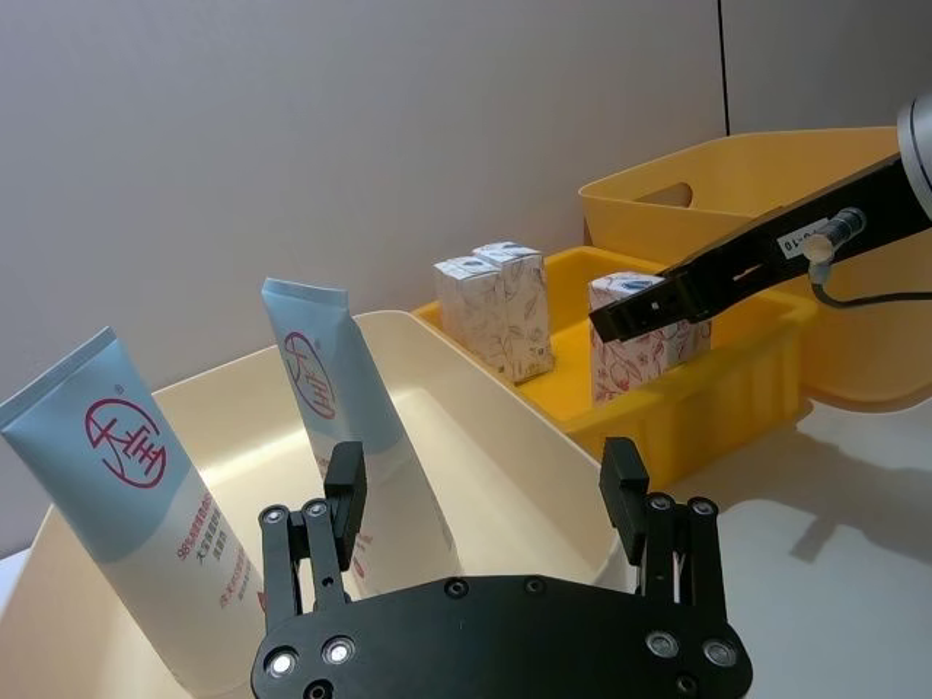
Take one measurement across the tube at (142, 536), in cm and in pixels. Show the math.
Physical span ≈ 5.2 cm
Opposite edges: (100, 567), (208, 490)
Span in the image = sqrt((208 - 100)^2 + (567 - 490)^2) = 133 px
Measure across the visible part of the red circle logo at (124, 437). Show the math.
Physical span ≈ 3.7 cm
Opposite edges: (92, 405), (162, 475)
Span in the image = sqrt((162 - 92)^2 + (475 - 405)^2) = 99 px
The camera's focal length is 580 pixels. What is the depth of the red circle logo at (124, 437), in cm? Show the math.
Depth = focal length * physical span / span in the image = 580 * 3.7 / 99 = 21.7 cm
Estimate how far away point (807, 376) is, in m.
0.352
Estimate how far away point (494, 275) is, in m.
0.415
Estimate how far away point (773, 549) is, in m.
0.268
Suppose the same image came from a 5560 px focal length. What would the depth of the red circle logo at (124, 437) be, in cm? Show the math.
Depth = focal length * physical span / span in the image = 5560 * 3.7 / 99 = 207.8 cm
